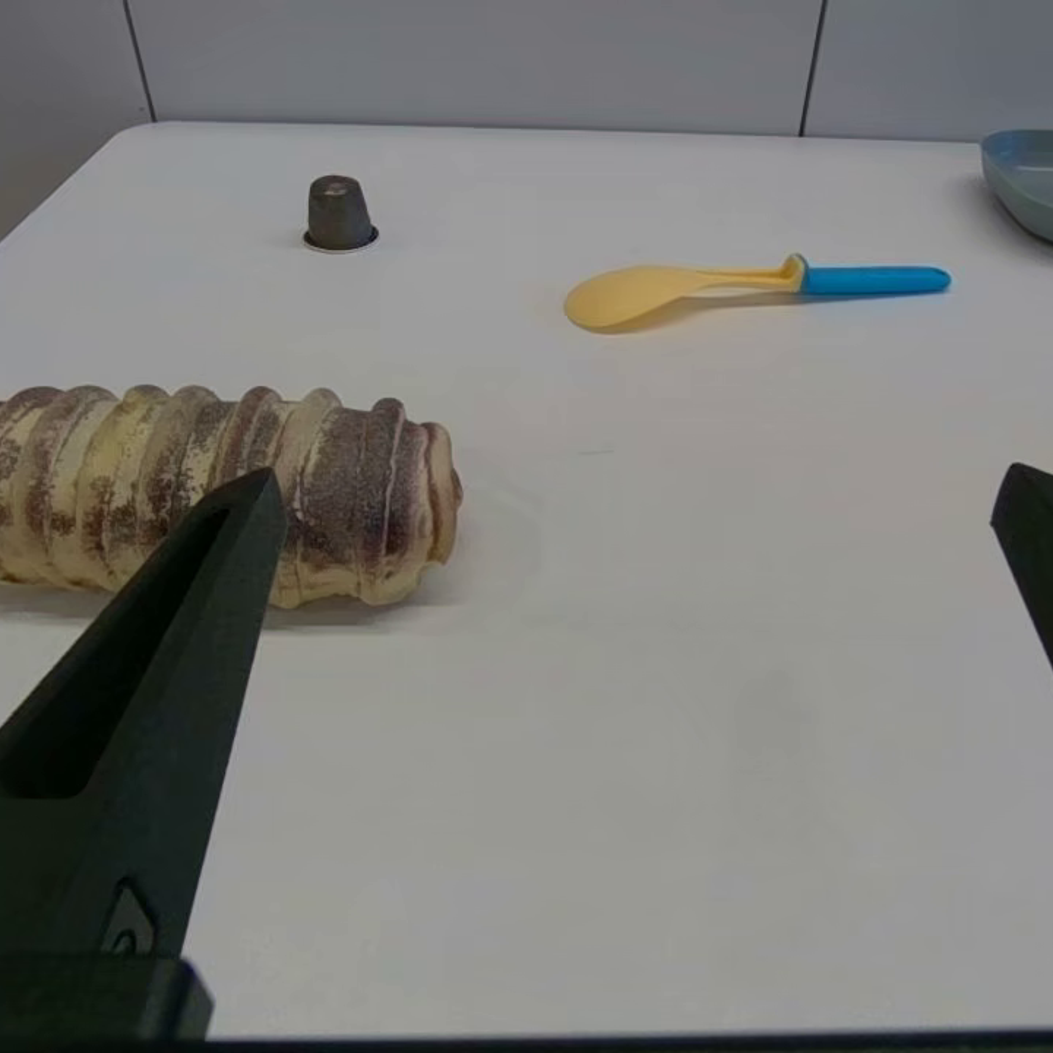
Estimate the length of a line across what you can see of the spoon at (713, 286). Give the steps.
True size ≈ 15.3 cm
Opposite edges: (564, 303), (901, 266)
Apparent size = √((901 − 564)² + (303 − 266)²) = 339 px
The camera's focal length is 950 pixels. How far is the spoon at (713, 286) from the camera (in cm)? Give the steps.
Depth = focal length × true size ÷ apparent size = 950 × 15.3 ÷ 339 = 42.9 cm
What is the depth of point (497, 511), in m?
0.300
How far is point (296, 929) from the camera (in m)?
0.196
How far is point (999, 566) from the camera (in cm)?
28.6
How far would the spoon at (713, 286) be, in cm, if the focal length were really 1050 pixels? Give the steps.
Depth = focal length × true size ÷ apparent size = 1050 × 15.3 ÷ 339 = 47.4 cm
